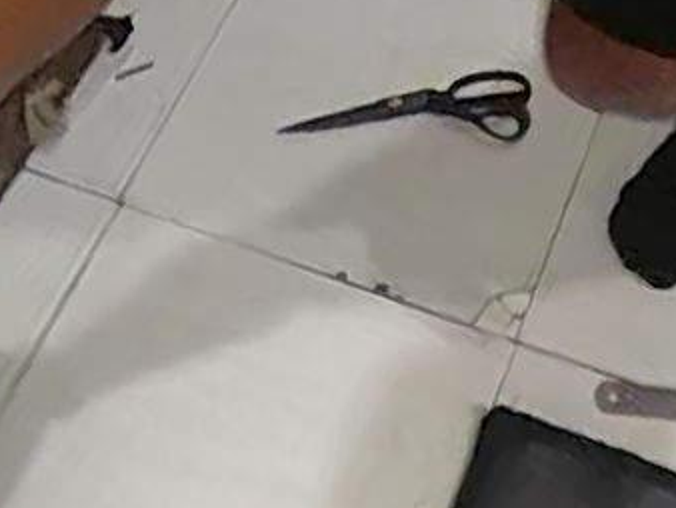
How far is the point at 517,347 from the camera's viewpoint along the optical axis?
3.370 feet

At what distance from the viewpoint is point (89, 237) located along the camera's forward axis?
1.117 meters

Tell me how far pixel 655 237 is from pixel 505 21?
0.268 meters

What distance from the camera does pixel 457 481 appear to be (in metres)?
0.976

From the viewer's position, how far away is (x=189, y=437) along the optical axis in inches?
39.58

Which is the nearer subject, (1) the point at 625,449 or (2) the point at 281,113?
(1) the point at 625,449

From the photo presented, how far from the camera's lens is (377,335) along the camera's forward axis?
3.427 feet

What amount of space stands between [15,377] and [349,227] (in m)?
0.325

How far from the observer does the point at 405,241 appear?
108.9cm

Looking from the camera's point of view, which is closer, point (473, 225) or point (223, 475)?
point (223, 475)

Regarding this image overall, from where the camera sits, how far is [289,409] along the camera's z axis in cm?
101.3

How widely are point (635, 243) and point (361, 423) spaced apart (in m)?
0.300

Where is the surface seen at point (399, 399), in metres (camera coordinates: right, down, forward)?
(0.053, 0.125, 1.008)

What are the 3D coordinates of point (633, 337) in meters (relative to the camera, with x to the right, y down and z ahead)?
(0.262, 0.074, 1.020)

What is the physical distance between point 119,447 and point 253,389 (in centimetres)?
12.1

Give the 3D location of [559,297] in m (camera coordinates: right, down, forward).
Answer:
(0.199, 0.039, 1.040)

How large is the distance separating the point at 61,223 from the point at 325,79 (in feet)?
0.948

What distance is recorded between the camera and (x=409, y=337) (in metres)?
1.042

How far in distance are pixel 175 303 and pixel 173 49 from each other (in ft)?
0.896

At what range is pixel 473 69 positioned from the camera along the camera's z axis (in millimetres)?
1147

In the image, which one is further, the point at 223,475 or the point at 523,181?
the point at 523,181
